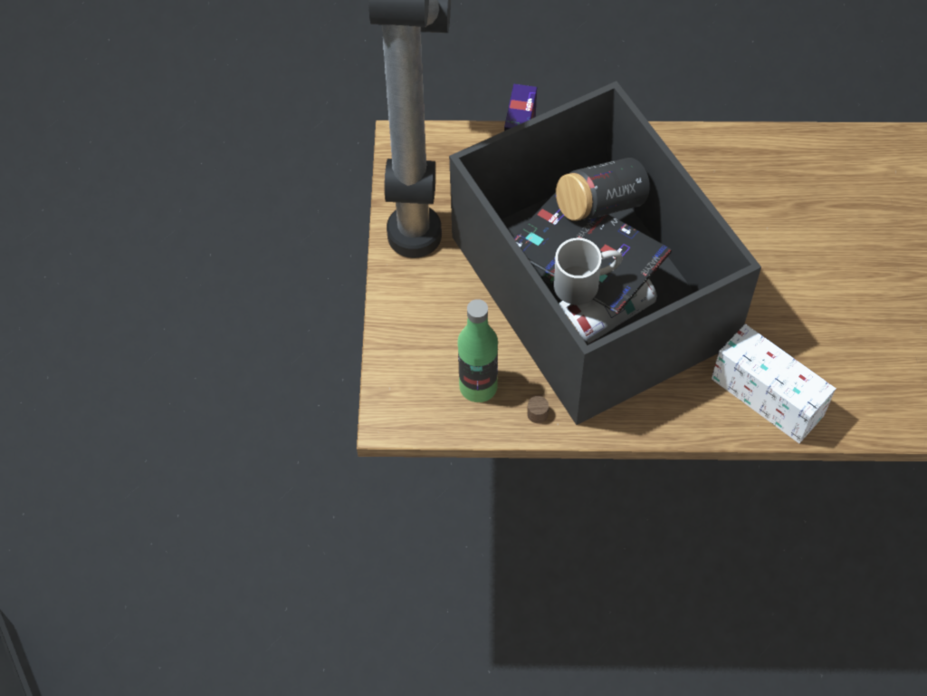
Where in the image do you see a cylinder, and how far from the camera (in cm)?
[538,410], 222.2 cm

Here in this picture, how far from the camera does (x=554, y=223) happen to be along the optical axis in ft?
7.461

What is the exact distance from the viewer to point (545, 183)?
94.95 inches

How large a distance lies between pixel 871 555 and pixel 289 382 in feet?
4.260

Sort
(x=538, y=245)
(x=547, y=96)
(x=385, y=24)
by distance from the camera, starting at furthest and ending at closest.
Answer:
(x=547, y=96)
(x=538, y=245)
(x=385, y=24)

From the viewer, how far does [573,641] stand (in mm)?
2932

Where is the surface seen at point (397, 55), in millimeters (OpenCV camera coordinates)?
(-91, -405, 2024)

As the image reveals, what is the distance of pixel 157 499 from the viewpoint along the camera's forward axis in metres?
3.100

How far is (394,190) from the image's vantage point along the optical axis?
2260 mm

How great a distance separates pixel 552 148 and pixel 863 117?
152.4cm

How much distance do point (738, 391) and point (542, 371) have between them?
0.994 ft

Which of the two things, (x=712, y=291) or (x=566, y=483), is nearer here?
(x=712, y=291)

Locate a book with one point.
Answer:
[606, 237]

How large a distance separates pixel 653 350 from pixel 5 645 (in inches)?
57.99

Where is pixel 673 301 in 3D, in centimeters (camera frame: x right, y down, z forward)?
(33.7, -7.5, 234.7)

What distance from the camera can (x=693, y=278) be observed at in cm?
233.3

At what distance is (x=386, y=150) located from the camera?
251.0 cm

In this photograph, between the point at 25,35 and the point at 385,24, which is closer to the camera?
the point at 385,24

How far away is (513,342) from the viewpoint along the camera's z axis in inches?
91.21
